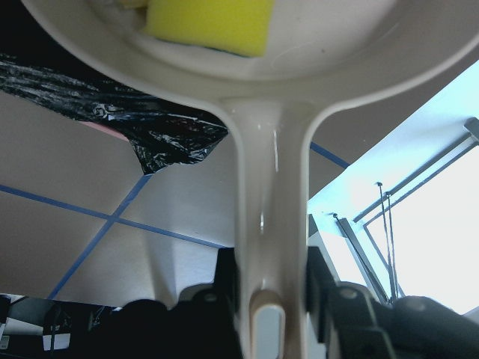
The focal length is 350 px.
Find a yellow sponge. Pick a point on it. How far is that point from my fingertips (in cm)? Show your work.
Where the fingertips would meet: pixel (270, 263), depth ~ 15.9 cm
Yellow sponge: pixel (210, 22), depth ~ 17.0 cm
Forward = object depth - fingertip depth = 17.0 - 15.9 = 1.1 cm
Right of the fingertips ~ -2.8 cm
Down from the fingertips ~ -11.5 cm
Straight-line distance = sqrt(forward**2 + right**2 + down**2) = sqrt(1.1**2 + (-2.8)**2 + (-11.5)**2) = 11.9 cm
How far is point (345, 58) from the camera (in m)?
0.197
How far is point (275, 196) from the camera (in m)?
0.149
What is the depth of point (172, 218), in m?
0.502
